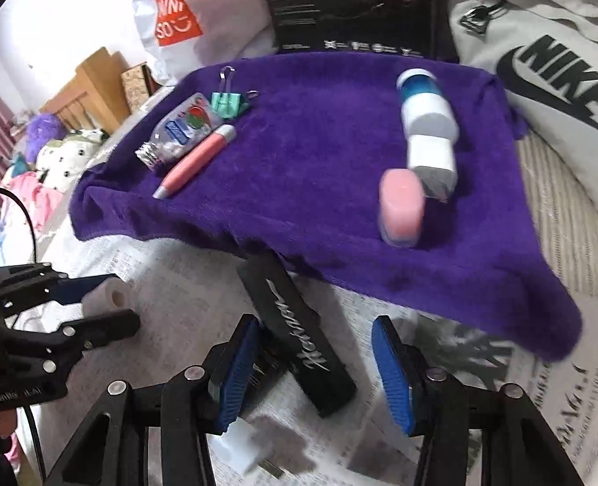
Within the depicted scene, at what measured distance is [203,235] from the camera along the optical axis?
0.502ft

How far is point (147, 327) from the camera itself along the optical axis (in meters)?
0.150

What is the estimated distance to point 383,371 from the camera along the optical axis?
0.302ft

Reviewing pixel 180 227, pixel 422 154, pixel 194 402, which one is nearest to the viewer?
pixel 194 402

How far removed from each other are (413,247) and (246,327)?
0.092 meters

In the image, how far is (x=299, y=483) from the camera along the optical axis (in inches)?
3.50

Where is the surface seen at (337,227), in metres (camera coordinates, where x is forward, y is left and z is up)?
(0.151, -0.022, 0.009)

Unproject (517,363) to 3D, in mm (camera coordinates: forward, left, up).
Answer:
(92, -107, -59)

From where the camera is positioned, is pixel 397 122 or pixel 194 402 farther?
pixel 397 122

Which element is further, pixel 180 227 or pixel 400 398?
pixel 180 227

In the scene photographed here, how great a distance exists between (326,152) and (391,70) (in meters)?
0.113

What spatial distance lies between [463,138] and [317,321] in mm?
169

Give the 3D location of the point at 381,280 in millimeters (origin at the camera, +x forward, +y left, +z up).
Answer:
(110, -35, -16)

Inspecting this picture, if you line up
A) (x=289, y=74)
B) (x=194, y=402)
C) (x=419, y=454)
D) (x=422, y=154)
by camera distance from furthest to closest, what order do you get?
(x=289, y=74) → (x=422, y=154) → (x=419, y=454) → (x=194, y=402)

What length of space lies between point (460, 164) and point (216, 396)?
0.619 feet

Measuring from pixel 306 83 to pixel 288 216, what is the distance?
16.5 cm

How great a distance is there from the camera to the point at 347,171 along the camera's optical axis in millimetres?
172

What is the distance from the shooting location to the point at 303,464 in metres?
0.095

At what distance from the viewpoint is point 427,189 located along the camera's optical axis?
14.0 cm

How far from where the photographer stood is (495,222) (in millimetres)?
111

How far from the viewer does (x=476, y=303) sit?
0.094 metres

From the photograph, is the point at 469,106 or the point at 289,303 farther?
the point at 469,106

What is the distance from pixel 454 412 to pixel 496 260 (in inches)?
2.70
